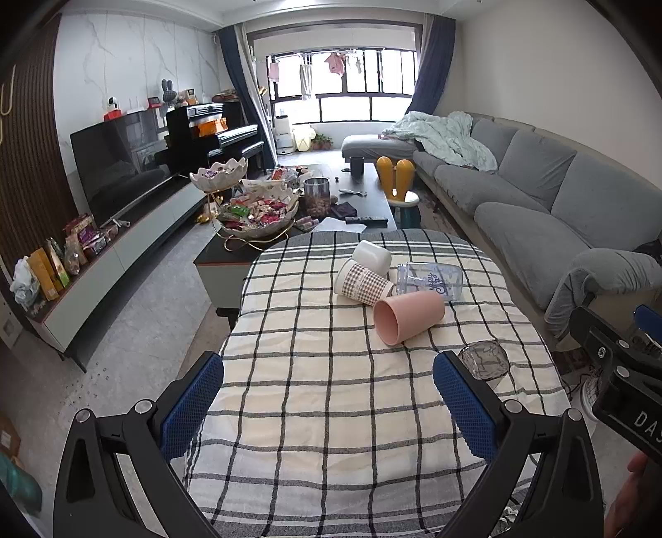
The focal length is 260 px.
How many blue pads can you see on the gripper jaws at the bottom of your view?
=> There are two blue pads on the gripper jaws.
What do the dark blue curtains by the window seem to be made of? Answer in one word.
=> Fabric
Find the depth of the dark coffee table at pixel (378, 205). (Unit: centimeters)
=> The dark coffee table at pixel (378, 205) sits 103.3 cm from the camera.
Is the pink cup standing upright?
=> No, the pink cup is lying on its side.
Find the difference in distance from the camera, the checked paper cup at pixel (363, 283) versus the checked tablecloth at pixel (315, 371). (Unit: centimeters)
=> Measured from the camera, the checked paper cup at pixel (363, 283) sits behind the checked tablecloth at pixel (315, 371) by 7.1 cm.
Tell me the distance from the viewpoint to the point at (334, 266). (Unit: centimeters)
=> The point at (334, 266) sits 55.4 cm from the camera.
